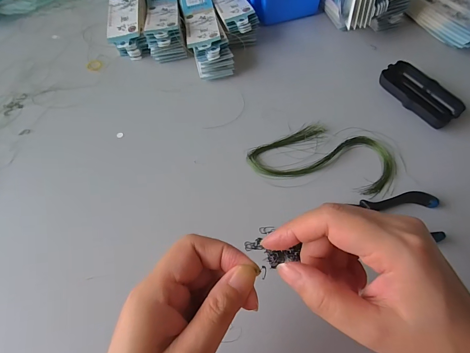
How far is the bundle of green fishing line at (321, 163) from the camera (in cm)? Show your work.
Endpoints: (248, 151), (394, 179)
Physical size ≈ 18.4 cm
Apparent size = √((394 - 248)² + (179 - 151)²) = 149 px
Focal length ≈ 300 px
Depth = focal length × physical size / apparent size = 300 × 18.4 / 149 = 37.0 cm
